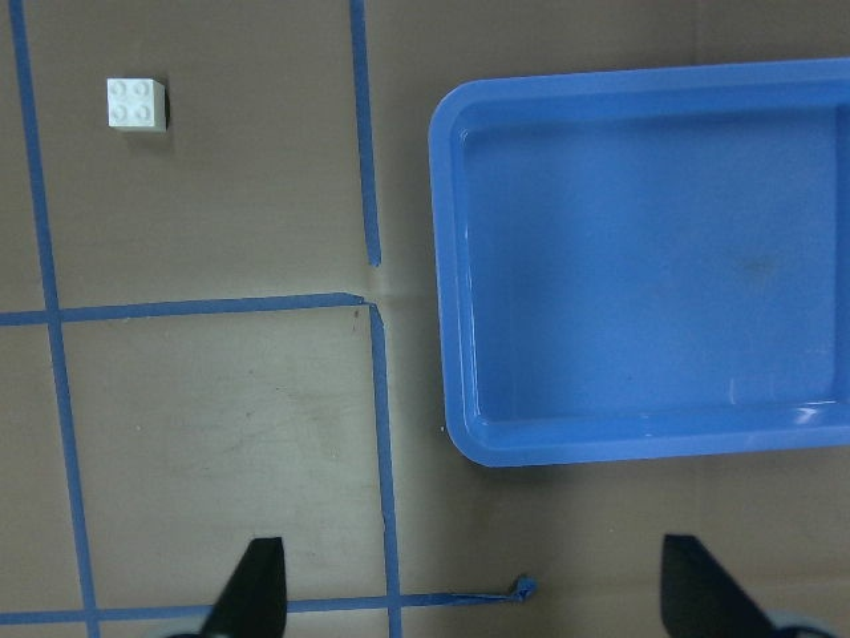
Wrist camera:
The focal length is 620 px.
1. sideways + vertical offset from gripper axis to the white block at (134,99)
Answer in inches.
8 to the left / 7 up
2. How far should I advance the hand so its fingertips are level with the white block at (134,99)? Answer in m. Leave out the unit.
0.27
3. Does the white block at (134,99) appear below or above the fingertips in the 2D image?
above
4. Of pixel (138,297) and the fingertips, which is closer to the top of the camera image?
pixel (138,297)
